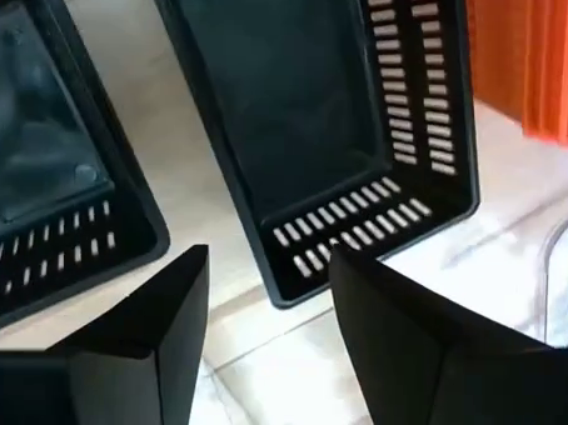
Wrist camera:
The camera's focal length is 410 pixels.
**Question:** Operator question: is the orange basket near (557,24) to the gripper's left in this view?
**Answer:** no

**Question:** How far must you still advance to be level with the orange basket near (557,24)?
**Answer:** approximately 7.8 centimetres

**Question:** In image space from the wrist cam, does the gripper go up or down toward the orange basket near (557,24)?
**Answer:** up

